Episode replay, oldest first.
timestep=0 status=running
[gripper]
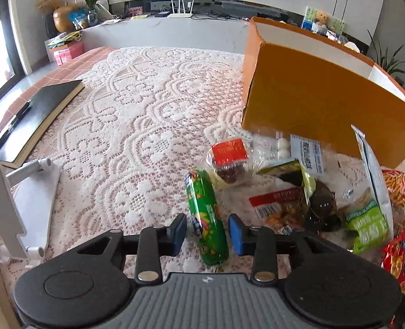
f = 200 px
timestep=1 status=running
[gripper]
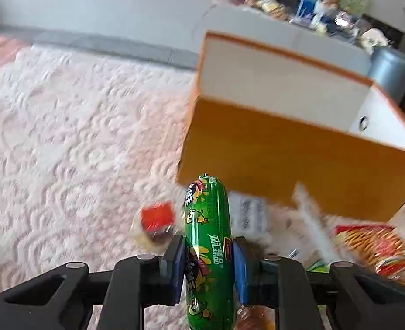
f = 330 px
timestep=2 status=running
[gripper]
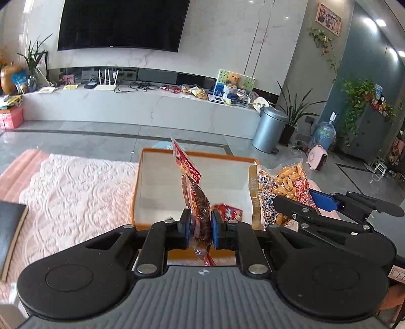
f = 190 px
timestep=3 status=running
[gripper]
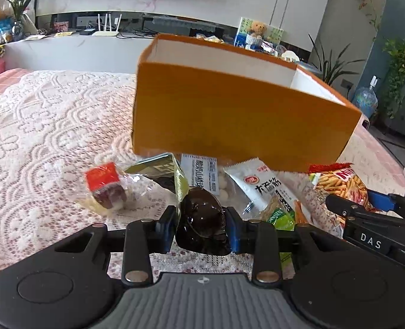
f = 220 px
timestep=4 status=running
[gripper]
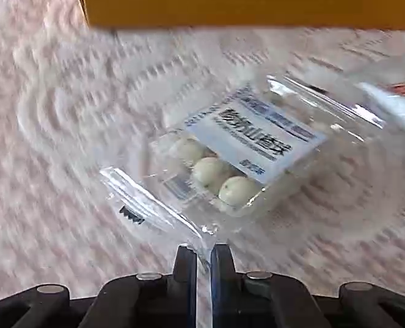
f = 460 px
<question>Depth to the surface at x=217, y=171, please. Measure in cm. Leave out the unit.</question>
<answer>18.7</answer>
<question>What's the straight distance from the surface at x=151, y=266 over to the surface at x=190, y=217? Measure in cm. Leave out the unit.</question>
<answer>2.8</answer>
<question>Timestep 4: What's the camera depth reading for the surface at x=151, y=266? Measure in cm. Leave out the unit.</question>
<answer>18.1</answer>
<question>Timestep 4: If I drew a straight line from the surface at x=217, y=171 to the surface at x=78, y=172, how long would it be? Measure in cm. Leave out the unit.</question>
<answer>6.5</answer>
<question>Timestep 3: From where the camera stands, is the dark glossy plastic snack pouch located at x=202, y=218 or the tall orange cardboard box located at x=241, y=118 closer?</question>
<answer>dark glossy plastic snack pouch</answer>
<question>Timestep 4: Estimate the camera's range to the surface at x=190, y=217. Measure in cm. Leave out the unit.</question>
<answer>19.4</answer>
